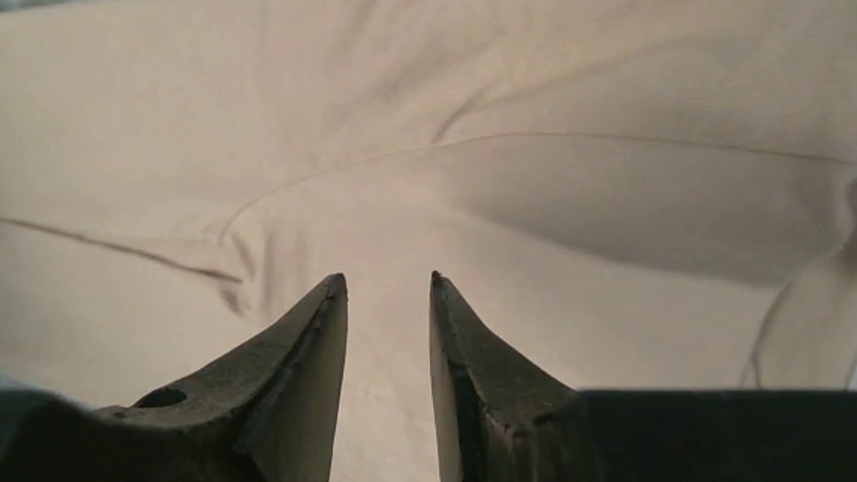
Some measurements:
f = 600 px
How far ahead of your fingertips is the tan cloth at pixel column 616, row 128, counting only the way the gripper faces? Use a full sentence.
For the fingertips to be even with the tan cloth, the arm must advance 51 millimetres.
Is the tan cloth right of the gripper or left of it? Use a full sentence.
The tan cloth is positioned to the gripper's right.
